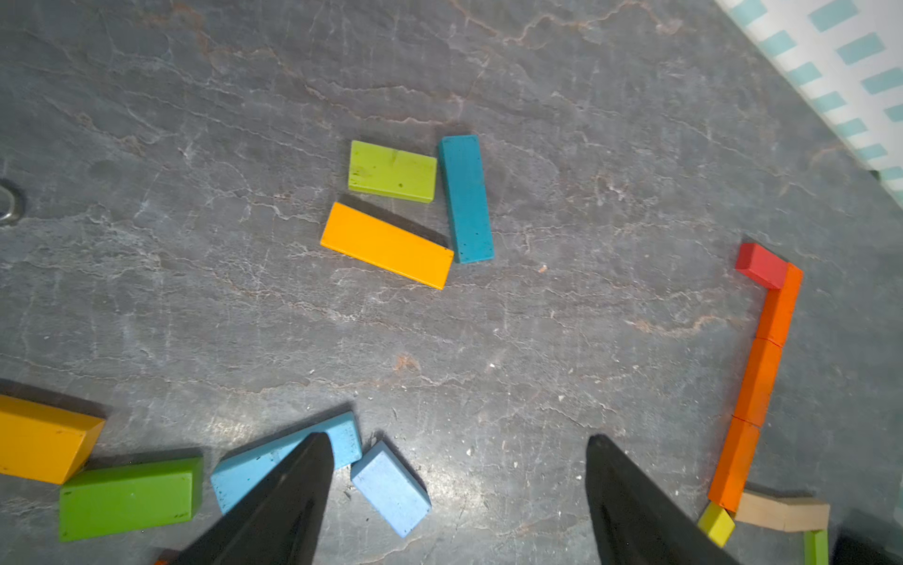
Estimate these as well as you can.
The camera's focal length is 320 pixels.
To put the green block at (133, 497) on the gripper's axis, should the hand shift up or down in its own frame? Down.
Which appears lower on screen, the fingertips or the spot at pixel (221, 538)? The spot at pixel (221, 538).
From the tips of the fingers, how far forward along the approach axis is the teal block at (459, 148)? 7.5 inches.
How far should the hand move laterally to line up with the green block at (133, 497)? Left: 7.4 inches.
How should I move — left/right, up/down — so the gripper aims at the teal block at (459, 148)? Right: 0.1 inches / up: 2.4 inches.
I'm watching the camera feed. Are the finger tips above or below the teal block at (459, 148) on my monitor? Below.
